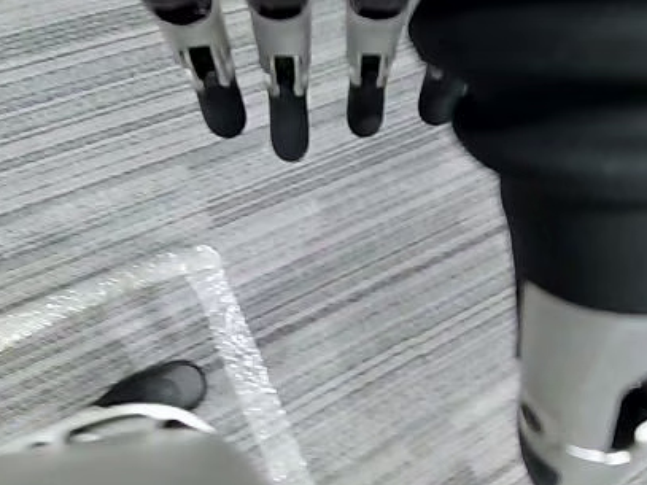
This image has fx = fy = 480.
- Quick one: depth of the surface at (472, 312)? Answer in inches.
= 24.7
- Are the camera and the surface at (306, 259) separated by more than 13 inches?
= yes
- Give me the depth of the surface at (37, 315). Answer in inches.
= 20.2
- Camera-to-surface at (304, 473) range? Answer in inches.
= 21.9
- Is it more than 40 inches from the camera to the surface at (32, 169)?
= no
